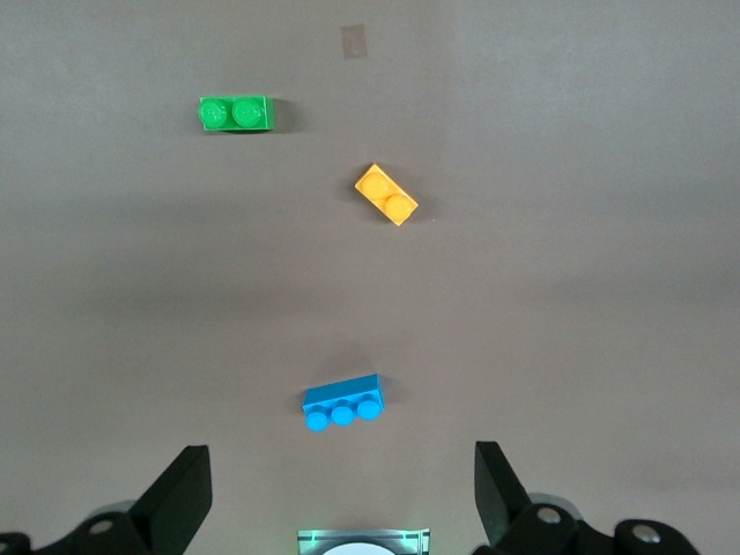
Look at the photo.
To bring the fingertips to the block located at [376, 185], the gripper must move 1.3 cm to the right, 13.4 cm up and 30.3 cm forward.
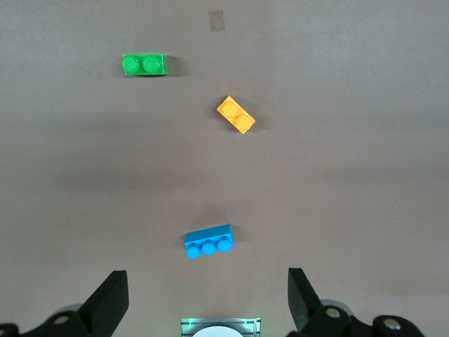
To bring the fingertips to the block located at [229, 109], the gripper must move 1.5 cm to the right, 14.0 cm up and 29.9 cm forward.
